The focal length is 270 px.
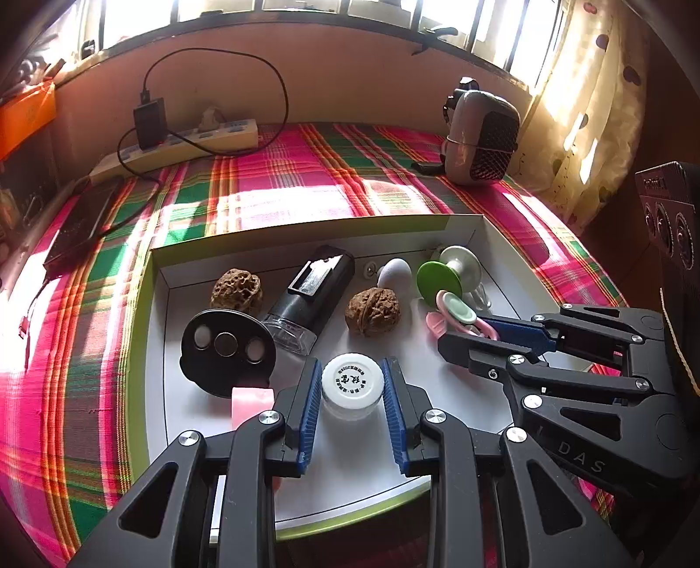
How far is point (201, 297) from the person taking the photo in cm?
14.8

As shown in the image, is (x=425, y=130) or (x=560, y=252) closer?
(x=560, y=252)

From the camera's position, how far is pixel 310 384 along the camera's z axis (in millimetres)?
98

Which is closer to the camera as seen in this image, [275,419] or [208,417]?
[275,419]

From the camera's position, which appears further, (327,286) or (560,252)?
(560,252)

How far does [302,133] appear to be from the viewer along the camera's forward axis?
0.36m

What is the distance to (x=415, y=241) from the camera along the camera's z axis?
19.5 centimetres

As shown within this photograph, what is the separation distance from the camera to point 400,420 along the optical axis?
0.08m

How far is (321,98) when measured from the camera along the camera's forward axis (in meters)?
0.38

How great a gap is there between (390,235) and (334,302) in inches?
2.66

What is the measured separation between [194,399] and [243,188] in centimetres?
20.1

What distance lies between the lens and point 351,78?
0.36 m

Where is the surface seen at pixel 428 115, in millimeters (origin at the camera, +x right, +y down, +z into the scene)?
(165, -382, 456)

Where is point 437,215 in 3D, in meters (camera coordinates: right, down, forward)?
(0.063, -0.059, 0.182)

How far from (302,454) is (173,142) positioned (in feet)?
1.26

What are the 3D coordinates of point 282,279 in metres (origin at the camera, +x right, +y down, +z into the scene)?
(-0.042, -0.011, 0.166)

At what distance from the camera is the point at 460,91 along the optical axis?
0.788ft

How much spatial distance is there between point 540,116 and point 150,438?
35.27 inches

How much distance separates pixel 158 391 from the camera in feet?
0.34

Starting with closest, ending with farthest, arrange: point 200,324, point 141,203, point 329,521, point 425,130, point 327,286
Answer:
point 329,521, point 200,324, point 327,286, point 141,203, point 425,130

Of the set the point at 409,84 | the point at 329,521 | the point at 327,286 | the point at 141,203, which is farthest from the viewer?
the point at 409,84

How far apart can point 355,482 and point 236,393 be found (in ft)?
0.21

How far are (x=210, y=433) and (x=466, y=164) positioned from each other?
0.35 metres
